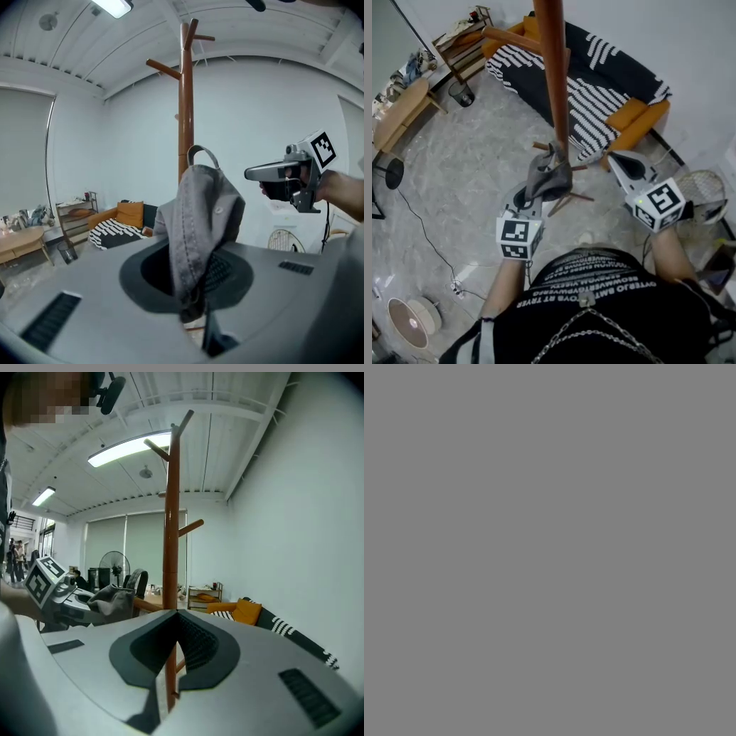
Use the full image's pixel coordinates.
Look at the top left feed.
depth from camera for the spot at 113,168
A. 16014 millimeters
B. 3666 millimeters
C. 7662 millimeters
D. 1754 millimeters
D.

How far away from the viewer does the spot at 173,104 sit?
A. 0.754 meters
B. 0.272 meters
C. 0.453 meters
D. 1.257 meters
D.

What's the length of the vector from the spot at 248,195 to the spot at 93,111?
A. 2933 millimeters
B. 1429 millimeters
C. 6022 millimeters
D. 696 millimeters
A.

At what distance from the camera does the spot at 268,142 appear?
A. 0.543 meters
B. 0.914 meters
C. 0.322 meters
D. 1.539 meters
B.

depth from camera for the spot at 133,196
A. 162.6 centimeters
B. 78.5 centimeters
A.

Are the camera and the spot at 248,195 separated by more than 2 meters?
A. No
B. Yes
A.

